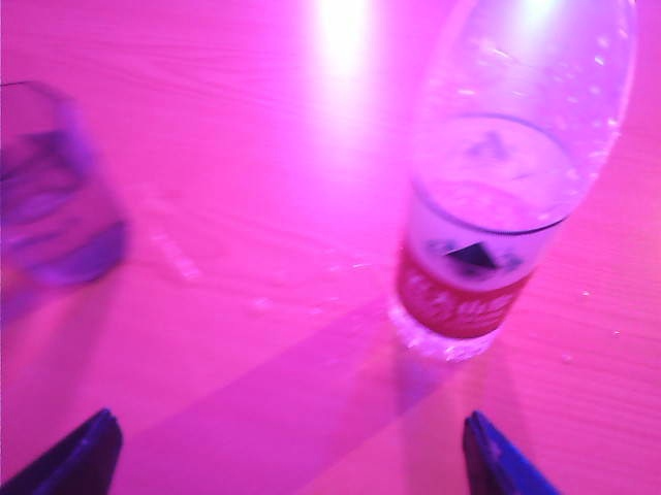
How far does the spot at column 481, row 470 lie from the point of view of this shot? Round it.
~8 cm.

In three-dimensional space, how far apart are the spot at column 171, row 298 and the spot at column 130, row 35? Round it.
~32 cm.

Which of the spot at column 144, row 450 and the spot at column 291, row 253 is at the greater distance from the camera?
The spot at column 291, row 253.

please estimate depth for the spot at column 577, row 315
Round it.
~30 cm.

